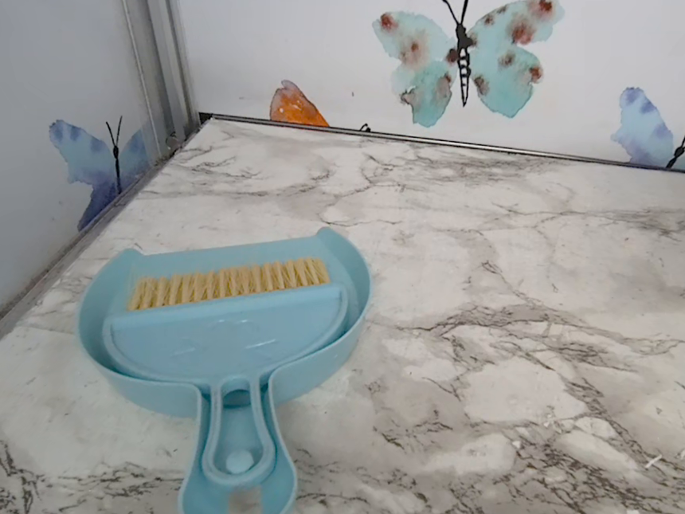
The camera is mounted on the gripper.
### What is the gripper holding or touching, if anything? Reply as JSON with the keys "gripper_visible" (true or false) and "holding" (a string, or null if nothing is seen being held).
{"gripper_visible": false, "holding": null}

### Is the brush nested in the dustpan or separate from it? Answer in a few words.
Nested in the dustpan

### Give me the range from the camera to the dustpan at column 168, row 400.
235 mm

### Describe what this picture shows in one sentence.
A light blue dustpan with a matching hand brush sits on a white and grey marble-patterned surface, in front of white walls decorated with colourful butterflies.

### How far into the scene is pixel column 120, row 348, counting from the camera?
255 mm

